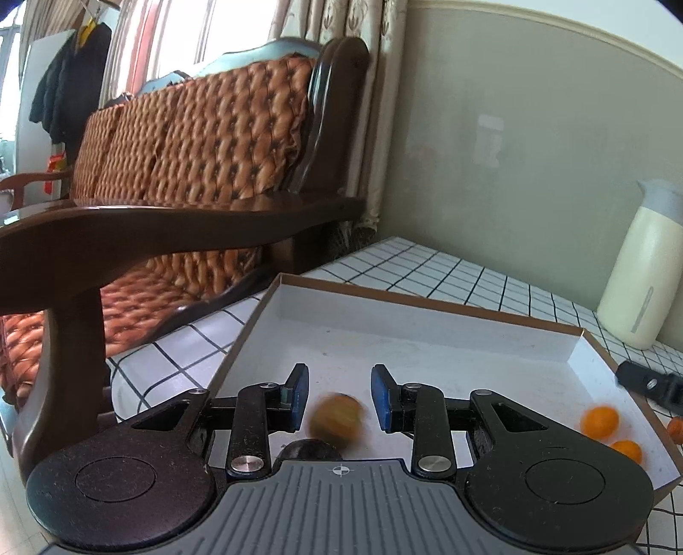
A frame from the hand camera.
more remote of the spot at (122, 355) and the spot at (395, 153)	The spot at (395, 153).
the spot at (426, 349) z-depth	0.281 m.
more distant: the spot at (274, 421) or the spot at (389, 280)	The spot at (389, 280).
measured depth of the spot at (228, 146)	0.556 m.
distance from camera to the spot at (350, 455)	0.171 m.
